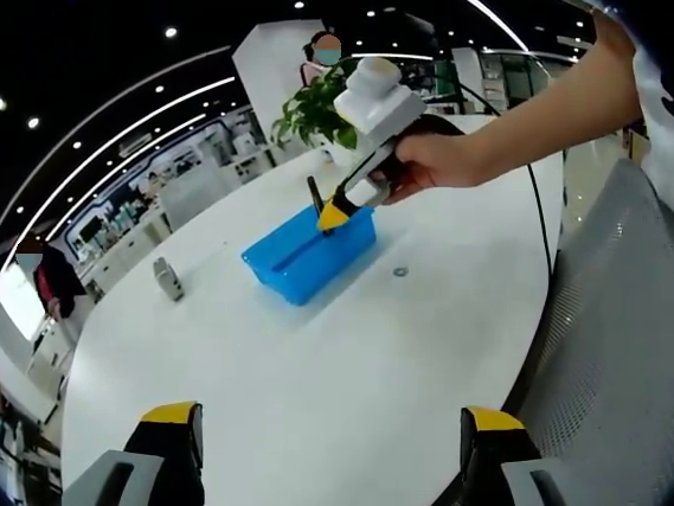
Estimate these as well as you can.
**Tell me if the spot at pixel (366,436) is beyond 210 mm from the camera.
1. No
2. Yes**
1

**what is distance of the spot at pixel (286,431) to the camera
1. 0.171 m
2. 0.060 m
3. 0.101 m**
1

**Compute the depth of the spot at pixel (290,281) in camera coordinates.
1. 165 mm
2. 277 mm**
2

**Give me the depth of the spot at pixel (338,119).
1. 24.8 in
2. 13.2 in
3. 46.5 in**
1

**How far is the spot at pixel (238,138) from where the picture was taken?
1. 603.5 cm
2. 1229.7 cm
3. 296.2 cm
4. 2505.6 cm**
3

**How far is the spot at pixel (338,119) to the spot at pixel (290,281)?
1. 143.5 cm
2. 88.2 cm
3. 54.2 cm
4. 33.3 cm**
3

